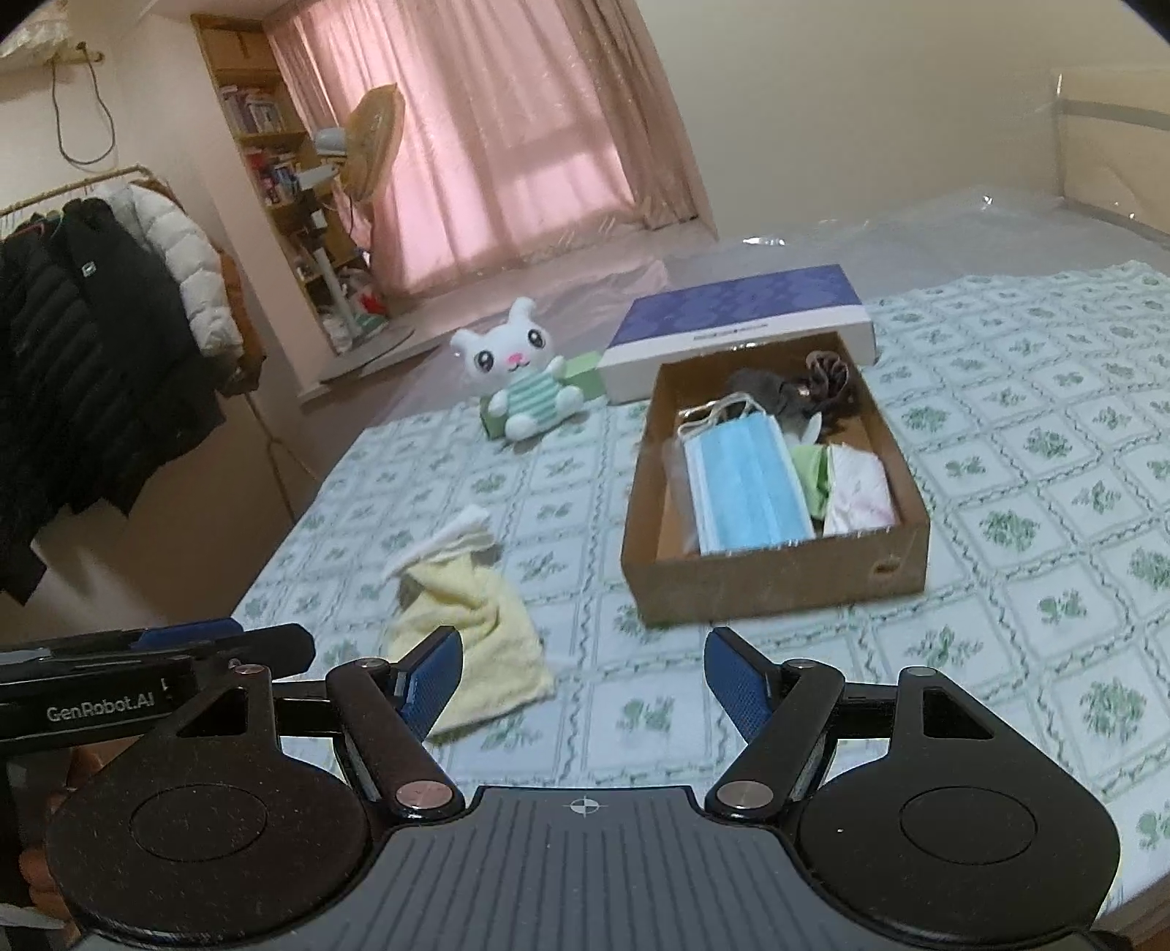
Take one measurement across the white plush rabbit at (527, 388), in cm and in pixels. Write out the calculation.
Real size ~ 15.5 cm
Edge pixels: (495, 327), (549, 428)
Size in pixels = sqrt((549 - 495)**2 + (428 - 327)**2) = 115 px
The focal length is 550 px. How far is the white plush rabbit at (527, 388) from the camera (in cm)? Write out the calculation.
Depth = focal length * real size / size in pixels = 550 * 15.5 / 115 = 74.1 cm
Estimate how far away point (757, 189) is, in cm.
122.6
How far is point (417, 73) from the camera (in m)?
1.654
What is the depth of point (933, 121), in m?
0.997
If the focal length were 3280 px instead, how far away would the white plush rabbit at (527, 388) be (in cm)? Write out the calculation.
Depth = focal length * real size / size in pixels = 3280 * 15.5 / 115 = 442.1 cm
